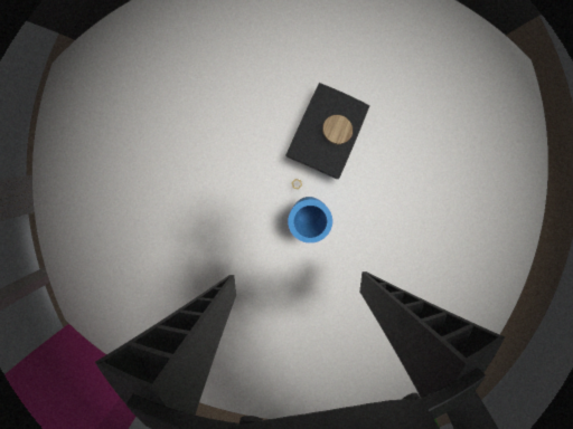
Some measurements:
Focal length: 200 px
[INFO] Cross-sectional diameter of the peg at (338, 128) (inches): 1.1
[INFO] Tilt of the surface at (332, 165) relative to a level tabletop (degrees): 0
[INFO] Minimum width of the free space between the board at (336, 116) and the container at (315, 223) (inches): 1.0
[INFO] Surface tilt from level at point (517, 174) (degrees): 0
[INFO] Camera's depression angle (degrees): 78
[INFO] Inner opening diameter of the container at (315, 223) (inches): 1.1
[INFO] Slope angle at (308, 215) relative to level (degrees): 0
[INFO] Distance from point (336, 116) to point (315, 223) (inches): 4.1
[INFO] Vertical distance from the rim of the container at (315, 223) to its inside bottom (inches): 1.7
